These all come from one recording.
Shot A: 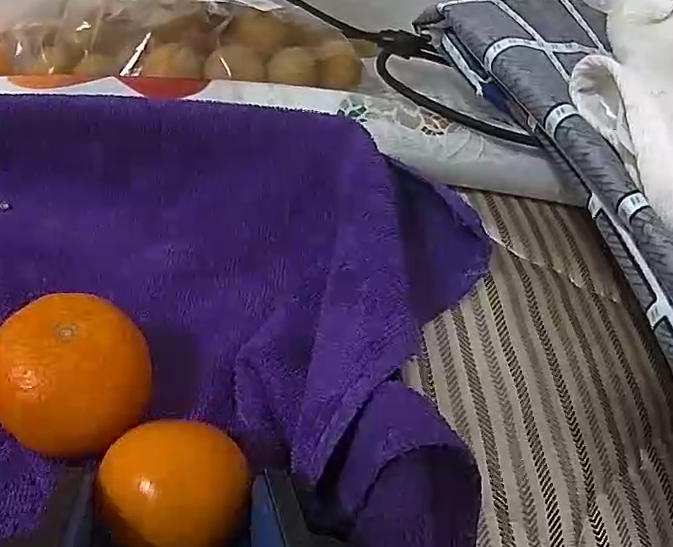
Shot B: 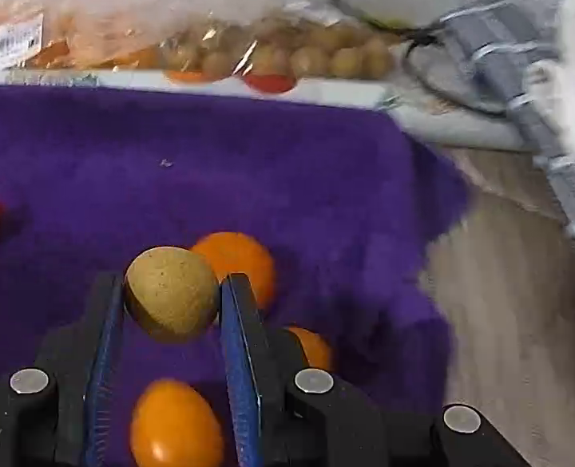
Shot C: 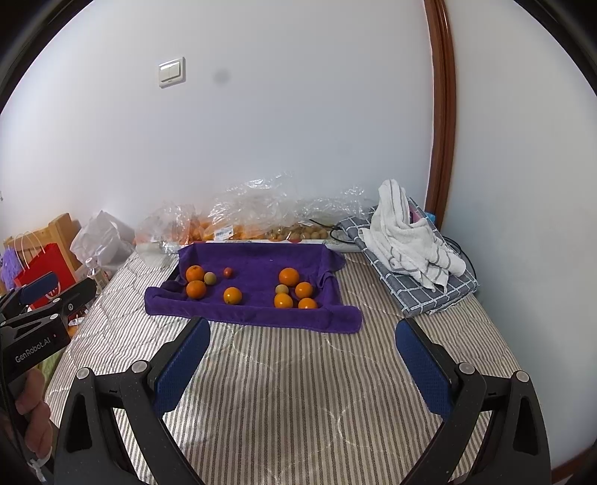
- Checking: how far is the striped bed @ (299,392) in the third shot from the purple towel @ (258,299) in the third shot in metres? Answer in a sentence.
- Measured in 3D, the distance from the striped bed @ (299,392) in the third shot to the purple towel @ (258,299) in the third shot is 0.199 m.
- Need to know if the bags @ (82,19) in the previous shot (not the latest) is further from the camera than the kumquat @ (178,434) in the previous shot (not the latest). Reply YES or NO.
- YES.
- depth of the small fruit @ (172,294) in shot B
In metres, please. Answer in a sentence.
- Looking through the camera, the small fruit @ (172,294) in shot B is about 0.114 m away.
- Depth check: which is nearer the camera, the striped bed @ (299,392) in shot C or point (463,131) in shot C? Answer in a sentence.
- Of the striped bed @ (299,392) in shot C and point (463,131) in shot C, the one in front from the camera's view is the striped bed @ (299,392) in shot C.
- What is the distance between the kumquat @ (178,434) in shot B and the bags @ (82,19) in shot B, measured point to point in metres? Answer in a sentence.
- The kumquat @ (178,434) in shot B and the bags @ (82,19) in shot B sit about 0.284 m from each other.
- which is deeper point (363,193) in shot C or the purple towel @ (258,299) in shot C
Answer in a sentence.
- Given point (363,193) in shot C and the purple towel @ (258,299) in shot C, the farther one from the lens is point (363,193) in shot C.
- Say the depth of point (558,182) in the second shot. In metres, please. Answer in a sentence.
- The range from the camera to point (558,182) in the second shot is 0.224 m.
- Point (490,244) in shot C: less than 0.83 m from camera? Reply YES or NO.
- YES.
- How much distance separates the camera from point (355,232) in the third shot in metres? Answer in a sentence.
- Point (355,232) in the third shot sits 0.530 m from the camera.
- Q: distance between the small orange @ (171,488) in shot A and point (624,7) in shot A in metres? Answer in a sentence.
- The 3D distance between the small orange @ (171,488) in shot A and point (624,7) in shot A comes to 0.293 m.
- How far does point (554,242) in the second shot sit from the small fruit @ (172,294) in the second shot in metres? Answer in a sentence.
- Taking depth into account, the small fruit @ (172,294) in the second shot and point (554,242) in the second shot are 0.229 m apart.
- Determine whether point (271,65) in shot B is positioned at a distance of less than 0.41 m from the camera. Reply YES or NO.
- YES.
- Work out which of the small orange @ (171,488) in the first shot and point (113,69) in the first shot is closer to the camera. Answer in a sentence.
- Between the small orange @ (171,488) in the first shot and point (113,69) in the first shot, the lens is nearest to the small orange @ (171,488) in the first shot.
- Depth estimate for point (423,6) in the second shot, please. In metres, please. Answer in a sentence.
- The picture puts point (423,6) in the second shot at a depth of 0.298 m.
